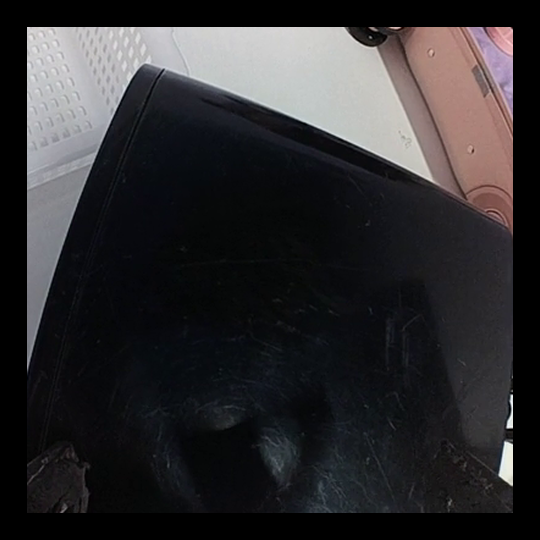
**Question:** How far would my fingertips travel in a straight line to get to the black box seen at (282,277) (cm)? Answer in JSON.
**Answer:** {"value_cm": 6.0}

